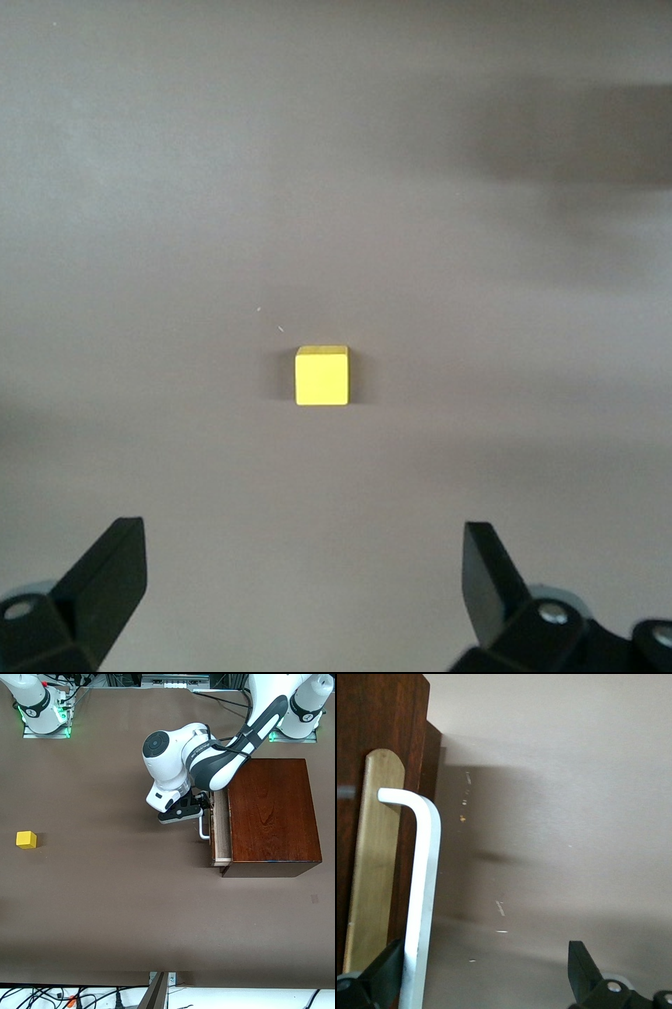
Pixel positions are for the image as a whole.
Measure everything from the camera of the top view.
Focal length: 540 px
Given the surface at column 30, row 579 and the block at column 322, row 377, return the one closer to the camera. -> the block at column 322, row 377
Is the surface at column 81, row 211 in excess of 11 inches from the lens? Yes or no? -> yes
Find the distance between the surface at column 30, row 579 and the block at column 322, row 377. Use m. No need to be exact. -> Close to 0.43 metres.
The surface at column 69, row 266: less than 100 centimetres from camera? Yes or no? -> yes
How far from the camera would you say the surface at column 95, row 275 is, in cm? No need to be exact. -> The depth is 56 centimetres.
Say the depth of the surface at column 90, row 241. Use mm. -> About 553 millimetres from the camera.
